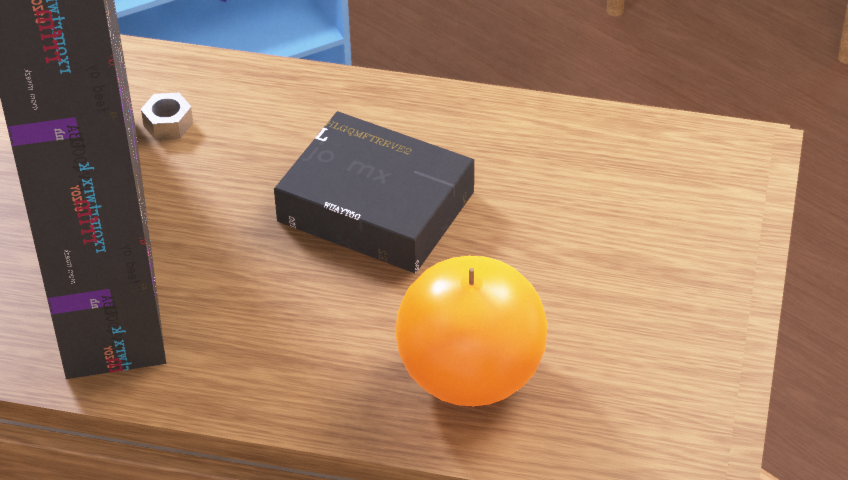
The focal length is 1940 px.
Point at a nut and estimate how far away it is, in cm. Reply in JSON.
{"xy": [165, 108], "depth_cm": 115.7}
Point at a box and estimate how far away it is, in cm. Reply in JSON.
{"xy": [375, 191], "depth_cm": 107.5}
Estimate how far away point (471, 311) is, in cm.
95.7
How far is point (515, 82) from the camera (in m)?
3.059
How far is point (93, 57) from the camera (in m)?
0.869
